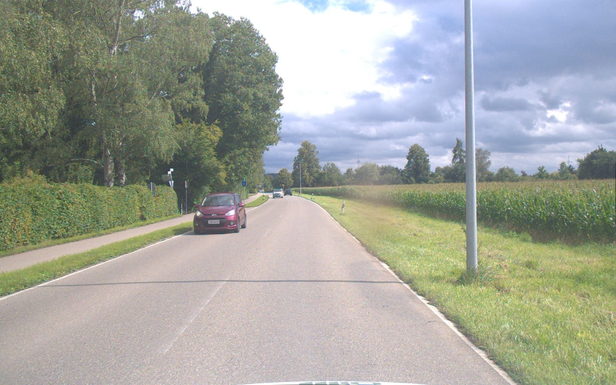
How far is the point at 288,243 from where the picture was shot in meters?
15.3

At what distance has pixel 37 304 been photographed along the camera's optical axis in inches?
288

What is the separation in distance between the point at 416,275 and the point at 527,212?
1410 cm

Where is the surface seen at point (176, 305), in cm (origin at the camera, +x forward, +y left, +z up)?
(697, 184, -149)

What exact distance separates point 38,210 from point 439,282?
1730cm

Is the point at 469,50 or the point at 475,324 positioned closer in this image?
the point at 475,324

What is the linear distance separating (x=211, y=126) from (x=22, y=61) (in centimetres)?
3377

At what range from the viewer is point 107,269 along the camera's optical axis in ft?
35.2

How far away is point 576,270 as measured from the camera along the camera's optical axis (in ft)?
30.4

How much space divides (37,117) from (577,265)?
1810cm

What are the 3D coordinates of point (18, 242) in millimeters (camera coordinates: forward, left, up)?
(18622, 10600, -1818)

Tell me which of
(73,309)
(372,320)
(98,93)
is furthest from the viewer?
(98,93)

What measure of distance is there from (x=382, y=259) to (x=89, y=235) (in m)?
17.2

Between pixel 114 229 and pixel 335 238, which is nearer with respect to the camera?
pixel 335 238

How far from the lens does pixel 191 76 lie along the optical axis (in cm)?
3907

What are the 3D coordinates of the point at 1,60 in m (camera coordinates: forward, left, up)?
(15.65, 9.41, 3.72)

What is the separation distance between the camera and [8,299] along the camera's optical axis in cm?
782

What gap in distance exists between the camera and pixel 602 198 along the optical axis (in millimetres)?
16505

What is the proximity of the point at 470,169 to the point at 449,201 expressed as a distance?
75.4 feet

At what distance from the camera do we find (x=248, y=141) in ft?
198

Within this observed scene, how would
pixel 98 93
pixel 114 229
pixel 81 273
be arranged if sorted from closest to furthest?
pixel 81 273
pixel 114 229
pixel 98 93

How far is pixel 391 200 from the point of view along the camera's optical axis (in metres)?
51.0

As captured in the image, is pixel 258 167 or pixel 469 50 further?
pixel 258 167
